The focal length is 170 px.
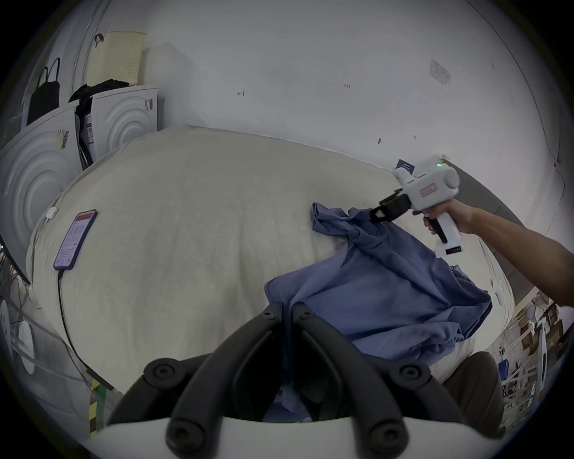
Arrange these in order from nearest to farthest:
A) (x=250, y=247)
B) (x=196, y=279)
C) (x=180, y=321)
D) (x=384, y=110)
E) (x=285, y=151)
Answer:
(x=180, y=321)
(x=196, y=279)
(x=250, y=247)
(x=285, y=151)
(x=384, y=110)

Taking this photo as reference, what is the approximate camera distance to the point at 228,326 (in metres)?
0.174

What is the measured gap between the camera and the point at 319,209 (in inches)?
13.51

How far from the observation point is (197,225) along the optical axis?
0.277 meters

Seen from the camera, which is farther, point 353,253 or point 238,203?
point 238,203

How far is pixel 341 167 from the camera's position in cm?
70.6

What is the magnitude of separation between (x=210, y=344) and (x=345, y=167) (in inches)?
31.00

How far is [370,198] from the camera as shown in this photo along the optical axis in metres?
0.516

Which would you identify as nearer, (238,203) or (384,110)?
(238,203)

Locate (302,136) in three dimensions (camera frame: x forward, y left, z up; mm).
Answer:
(1021, -99, 627)

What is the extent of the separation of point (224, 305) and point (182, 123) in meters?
1.365

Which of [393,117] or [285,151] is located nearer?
[285,151]

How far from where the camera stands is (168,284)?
0.188m

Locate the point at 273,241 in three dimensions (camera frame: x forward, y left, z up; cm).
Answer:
(29.1, 2.4, -1.9)

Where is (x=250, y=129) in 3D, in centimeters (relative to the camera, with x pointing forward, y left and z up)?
(100.2, 24.5, 67.8)

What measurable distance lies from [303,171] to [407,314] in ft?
1.635

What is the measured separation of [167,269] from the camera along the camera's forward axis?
0.669 ft

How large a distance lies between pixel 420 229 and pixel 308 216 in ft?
1.353

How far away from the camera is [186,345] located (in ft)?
0.469

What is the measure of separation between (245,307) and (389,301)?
21.1 centimetres

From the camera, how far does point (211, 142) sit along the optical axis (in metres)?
0.637

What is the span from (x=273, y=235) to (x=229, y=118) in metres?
1.071

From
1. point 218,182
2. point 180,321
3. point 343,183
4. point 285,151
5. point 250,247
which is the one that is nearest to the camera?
point 180,321
